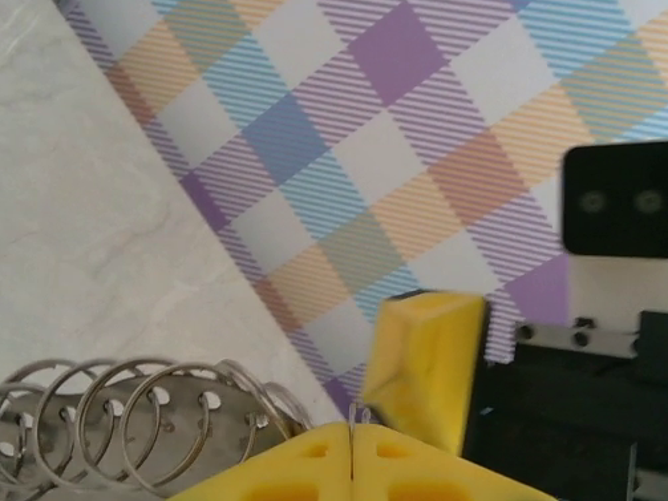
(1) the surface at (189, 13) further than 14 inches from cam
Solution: yes
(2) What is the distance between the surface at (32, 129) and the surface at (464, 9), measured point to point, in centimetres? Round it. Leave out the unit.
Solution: 47
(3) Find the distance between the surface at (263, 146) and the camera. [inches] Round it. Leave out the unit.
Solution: 27
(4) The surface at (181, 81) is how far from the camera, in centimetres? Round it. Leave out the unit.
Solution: 69
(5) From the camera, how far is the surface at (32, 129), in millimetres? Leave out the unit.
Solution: 491
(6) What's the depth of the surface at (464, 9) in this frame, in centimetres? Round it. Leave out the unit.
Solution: 58
